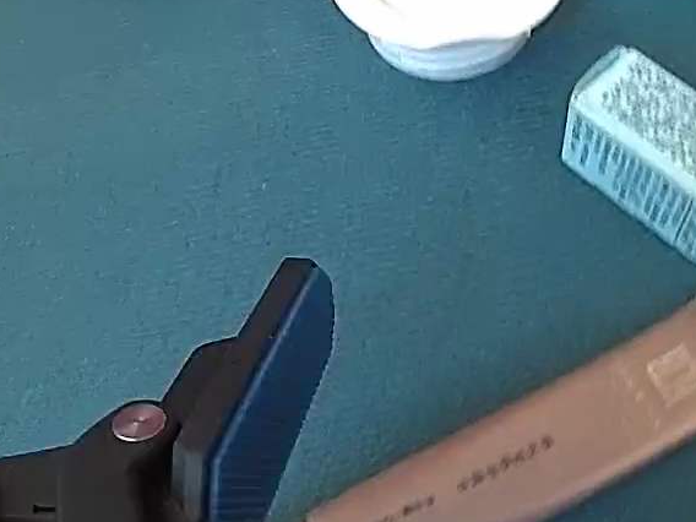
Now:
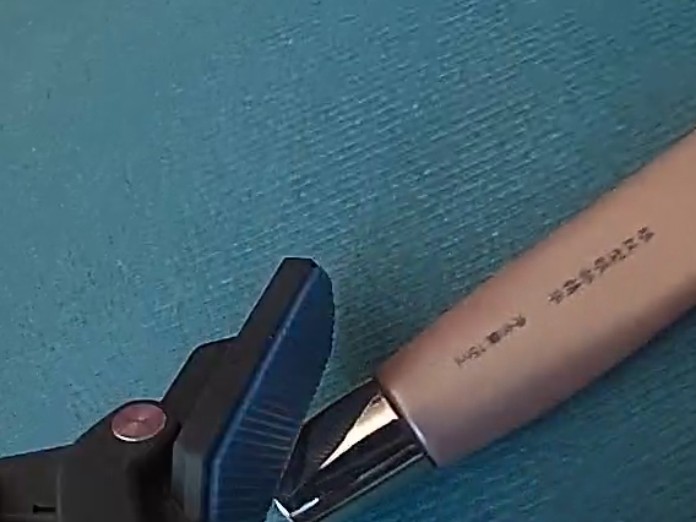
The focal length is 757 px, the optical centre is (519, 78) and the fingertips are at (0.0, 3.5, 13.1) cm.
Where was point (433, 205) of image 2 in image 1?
[371, 377]
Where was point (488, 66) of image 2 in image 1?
[440, 253]
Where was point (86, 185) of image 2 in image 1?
[58, 271]
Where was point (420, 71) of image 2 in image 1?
[380, 244]
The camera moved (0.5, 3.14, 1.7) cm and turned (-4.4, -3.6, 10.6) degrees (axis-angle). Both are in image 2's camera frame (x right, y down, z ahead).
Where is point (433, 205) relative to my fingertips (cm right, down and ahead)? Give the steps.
Match in image 1: (371, 377)
Lens distortion: too large to triangulate
Depth ≈ 14.0 cm
Right of the camera = (x − centre x) × depth / focal length = (433 − 519) × 14.0 / 757 = -1.6 cm
Down from the camera = (y − centre y) × depth / focal length = (205 − 78) × 14.0 / 757 = 2.3 cm
Offset = (right, down, depth) − fingertips = (-1.6, 2.3, 14.0) − (0.0, 3.5, 13.1) = (-1.6, -1.2, 0.9) cm
Is that point where the fingertips would close? maybe
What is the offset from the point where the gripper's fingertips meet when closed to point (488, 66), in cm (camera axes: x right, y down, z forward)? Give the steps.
Match in image 1: (440, 253)
Lens distortion: small
With the camera's turn undone = (440, 253) rotated by (4.4, 3.6, -10.6) degrees = (516, 199)
Disparity in y = 199 − 66 = 133 px
Pixels from centre = 199 − 78 = 121 px
Depth = (focal length × move down − pixels from centre × move ahead) / disparity = (757 × 3.14 − 121 × 1.7) / 133 = (2376.98 − 205.7) / 133 = 2171.28 / 133 = 16.3 cm
Right of the camera = (x − centre x) × depth / focal length = (488 − 519) × 16.3 / 757 = -0.7 cm
Down from the camera = (y − centre y) × depth / focal length = (66 − 78) × 16.3 / 757 = -0.3 cm
Offset = (right, down, depth) − fingertips = (-0.7, -0.3, 16.3) − (0.0, 3.5, 13.1) = (-0.7, -3.8, 3.2) cm
Is that point where the fingertips would close? no
